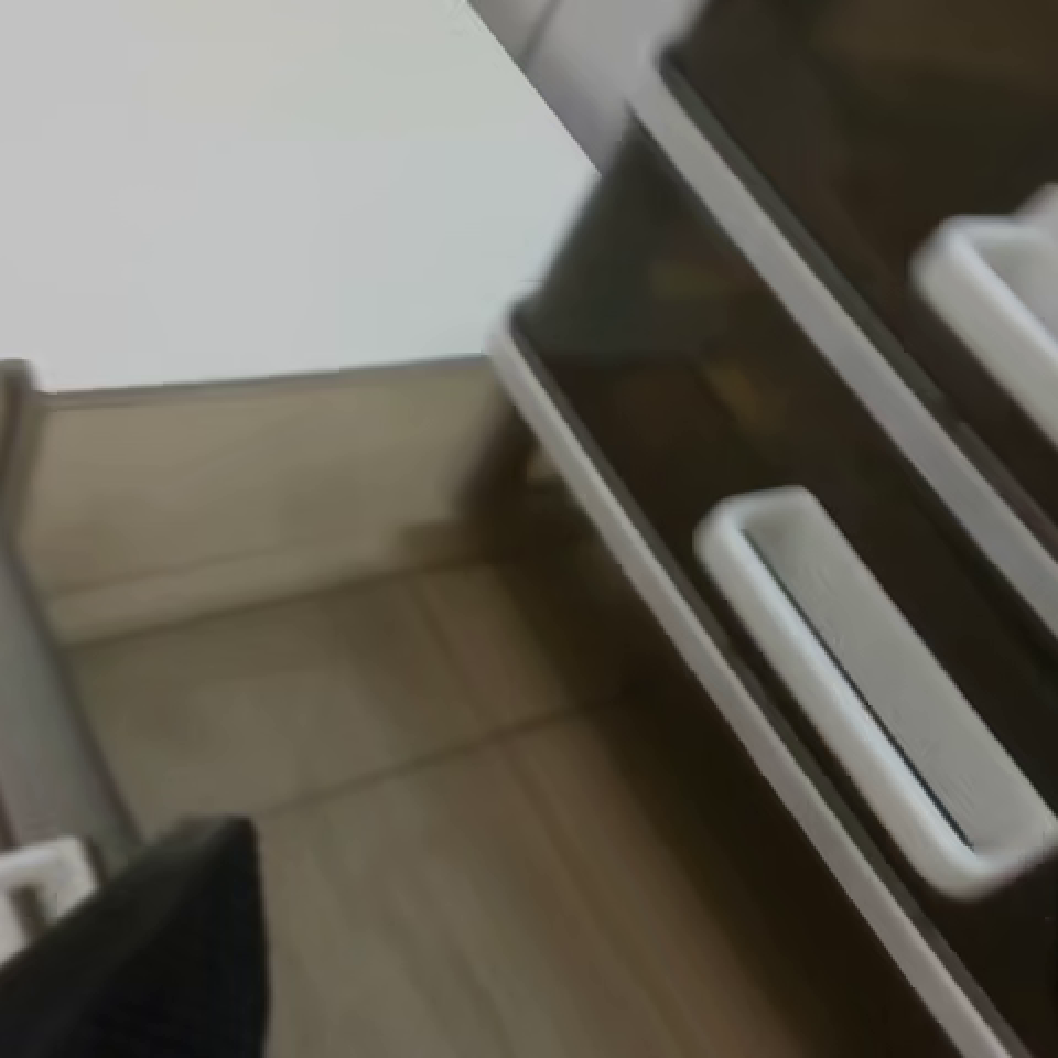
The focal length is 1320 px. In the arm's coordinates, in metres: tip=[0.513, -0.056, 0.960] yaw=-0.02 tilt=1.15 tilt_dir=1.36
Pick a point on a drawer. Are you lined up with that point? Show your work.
Drawer: at (360, 726)
Where the gripper would land if lowered vertically: below the image
Gap right in the image ≈ 0.019 m
Gap up in the image ≈ 0.172 m
Image right, in the arm's axes = (cos(yaw), sin(yaw)) = (cos(-0.02), sin(-0.02)) = (1.000, -0.020)
Image up, in the arm's axes = (-sin(yaw), cos(yaw)) = (0.020, 1.000)
Move = gap right × image right + gap up × image up = 0.019 × (1.000, -0.020) + 0.172 × (0.020, 1.000) = (0.022, 0.172) m
New position = tip + move = (0.513, -0.056) + (0.022, 0.172) = (0.535, 0.116) m
Length of the move = √(0.022² + 0.172²) = 0.173 m
Lined up (within 0.02 m)? 0.173 ≥ 0.02, so no
